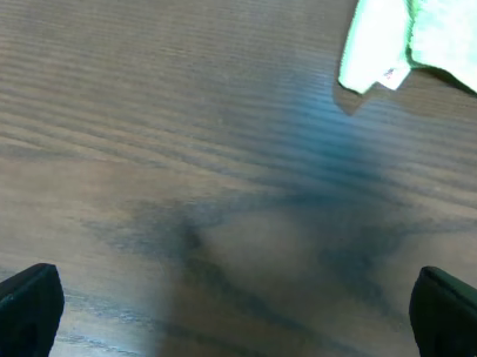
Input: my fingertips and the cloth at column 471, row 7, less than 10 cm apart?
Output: Nope
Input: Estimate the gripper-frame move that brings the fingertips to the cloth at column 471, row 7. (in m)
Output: Measured from the fingertips in the gripper's frame, the cloth at column 471, row 7 lies 0.162 m right, 0.046 m up and 0.202 m forward.
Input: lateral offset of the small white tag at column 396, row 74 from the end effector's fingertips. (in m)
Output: The lateral offset of the small white tag at column 396, row 74 from the gripper fingertips is 0.103 m right.
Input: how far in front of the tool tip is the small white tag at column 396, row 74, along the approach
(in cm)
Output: Along where the gripper points, the separation between its tips and the small white tag at column 396, row 74 is 16.6 cm.
